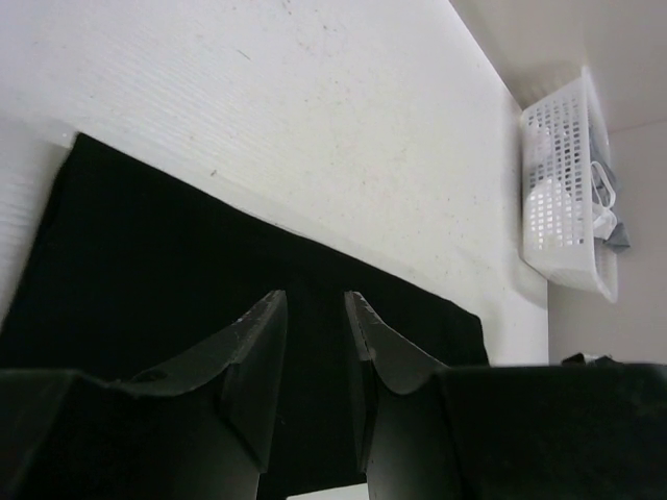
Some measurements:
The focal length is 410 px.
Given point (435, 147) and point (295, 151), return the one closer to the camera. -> Point (295, 151).
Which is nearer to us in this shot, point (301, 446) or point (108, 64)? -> Point (108, 64).
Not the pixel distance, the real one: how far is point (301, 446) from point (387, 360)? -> Approx. 21.6 centimetres.
